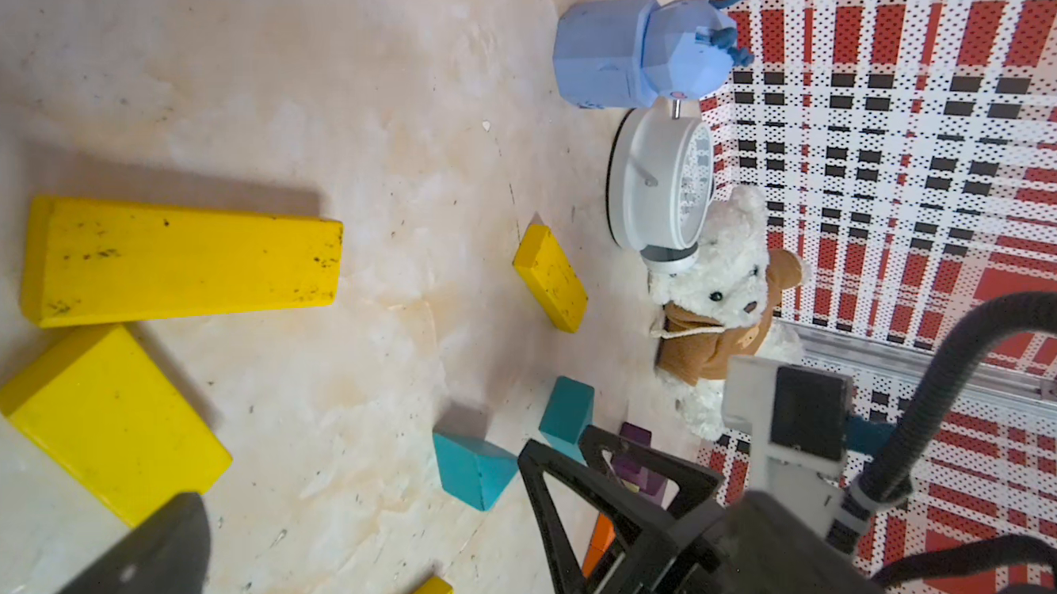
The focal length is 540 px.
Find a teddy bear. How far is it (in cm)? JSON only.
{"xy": [720, 299], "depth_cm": 52.4}
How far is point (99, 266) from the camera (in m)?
0.135
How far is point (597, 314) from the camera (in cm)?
44.6
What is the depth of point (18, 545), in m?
0.142
